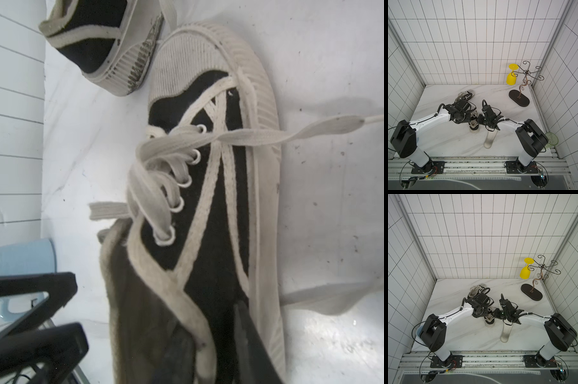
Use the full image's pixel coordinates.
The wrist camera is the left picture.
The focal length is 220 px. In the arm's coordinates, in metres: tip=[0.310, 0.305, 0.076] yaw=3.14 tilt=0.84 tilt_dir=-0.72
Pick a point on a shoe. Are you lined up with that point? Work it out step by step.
Shoe: pixel (215, 206)
Going straight down, the gripper lands at: (276, 278)
Error right in the image ≈ -0.003 m
Error up in the image ≈ 0.045 m
Image right, in the arm's axes = (cos(yaw), sin(yaw)) = (cos(3.14), sin(3.14)) = (-1.000, 0.002)
Image up, in the arm's axes = (-sin(yaw), cos(yaw)) = (-0.002, -1.000)
Move = error right · image right + error up · image up = -0.003 · (-1.000, 0.002) + 0.045 · (-0.002, -1.000) = (0.003, -0.045) m
Goal = tip + move = (0.310, 0.305) + (0.003, -0.045) = (0.313, 0.260) m
Distance to move = √(0.003² + (-0.045)²) = 0.045 m
Lined up (within 0.02 m)? 0.045 ≥ 0.02, so no
